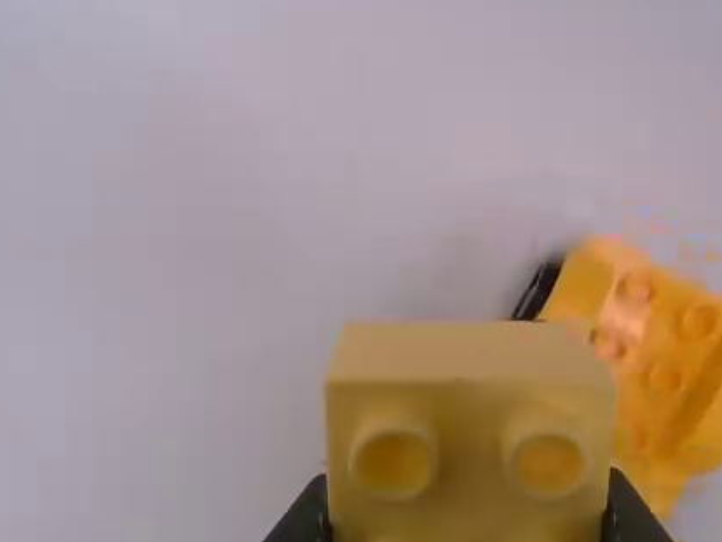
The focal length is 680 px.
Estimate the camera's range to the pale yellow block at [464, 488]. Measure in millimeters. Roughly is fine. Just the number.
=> 82
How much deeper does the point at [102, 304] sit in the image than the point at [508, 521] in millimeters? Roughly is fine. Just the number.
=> 115
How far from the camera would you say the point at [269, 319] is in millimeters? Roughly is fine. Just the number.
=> 191
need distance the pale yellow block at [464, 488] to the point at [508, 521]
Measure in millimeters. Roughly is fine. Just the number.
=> 7
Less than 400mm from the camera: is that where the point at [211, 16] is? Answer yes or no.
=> yes
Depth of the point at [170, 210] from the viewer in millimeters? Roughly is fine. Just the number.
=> 194
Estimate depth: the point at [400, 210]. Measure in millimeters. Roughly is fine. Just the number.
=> 186
